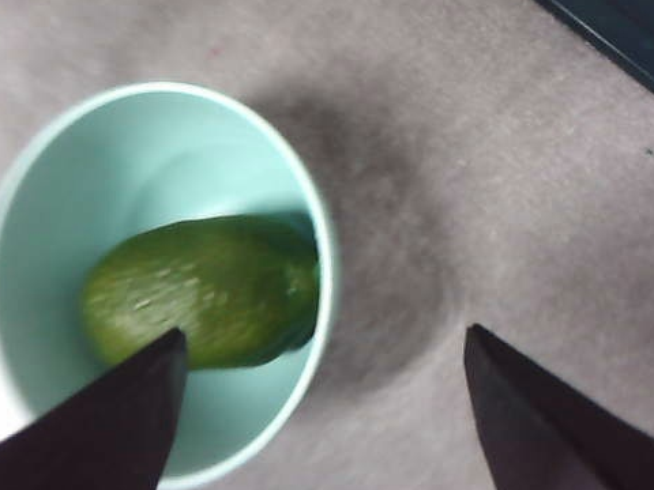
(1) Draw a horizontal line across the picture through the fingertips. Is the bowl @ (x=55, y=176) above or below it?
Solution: above
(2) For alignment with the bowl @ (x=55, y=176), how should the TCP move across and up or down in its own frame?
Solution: 3.5 inches to the left and 0.2 inches up
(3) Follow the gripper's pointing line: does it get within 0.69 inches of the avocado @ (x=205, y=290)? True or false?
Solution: false
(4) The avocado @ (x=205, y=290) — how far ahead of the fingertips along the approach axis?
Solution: 2.2 inches
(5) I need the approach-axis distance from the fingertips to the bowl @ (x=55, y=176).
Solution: 3.5 inches
